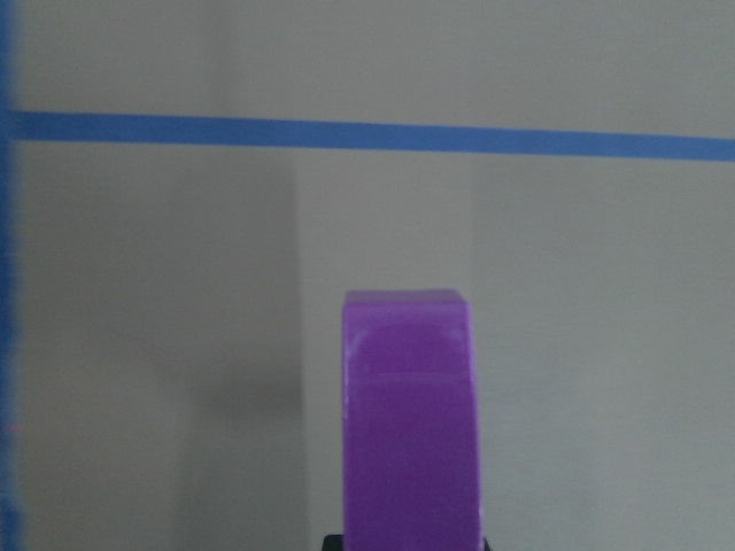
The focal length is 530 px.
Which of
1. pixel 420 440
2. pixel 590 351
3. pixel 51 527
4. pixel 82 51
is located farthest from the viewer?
pixel 590 351

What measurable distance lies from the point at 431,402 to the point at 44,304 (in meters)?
0.155

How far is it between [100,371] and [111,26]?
0.125m

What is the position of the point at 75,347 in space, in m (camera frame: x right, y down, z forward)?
(-0.110, 0.026, 0.201)

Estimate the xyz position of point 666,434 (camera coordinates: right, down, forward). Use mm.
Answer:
(140, 73, 249)

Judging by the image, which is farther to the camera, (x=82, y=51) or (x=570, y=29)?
(x=570, y=29)

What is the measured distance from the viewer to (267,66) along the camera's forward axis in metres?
0.200

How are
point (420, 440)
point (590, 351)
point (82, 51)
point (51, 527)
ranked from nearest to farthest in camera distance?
1. point (420, 440)
2. point (82, 51)
3. point (51, 527)
4. point (590, 351)

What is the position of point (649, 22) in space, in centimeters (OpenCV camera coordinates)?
(11.8, -10.8, 22.3)

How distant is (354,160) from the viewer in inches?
8.27

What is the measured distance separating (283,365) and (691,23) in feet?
0.737

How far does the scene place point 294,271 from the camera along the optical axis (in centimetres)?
21.3

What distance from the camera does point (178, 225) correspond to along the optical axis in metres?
0.200

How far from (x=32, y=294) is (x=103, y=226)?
37 mm

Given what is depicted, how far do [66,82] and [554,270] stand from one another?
202 millimetres

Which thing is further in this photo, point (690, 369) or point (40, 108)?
point (690, 369)

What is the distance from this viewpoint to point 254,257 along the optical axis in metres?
0.209

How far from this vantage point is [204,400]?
0.692 ft

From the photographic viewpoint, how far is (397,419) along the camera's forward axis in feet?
0.402

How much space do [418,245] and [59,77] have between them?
0.144m

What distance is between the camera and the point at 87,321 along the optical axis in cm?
20.1

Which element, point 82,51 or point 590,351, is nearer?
point 82,51

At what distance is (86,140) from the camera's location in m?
0.194
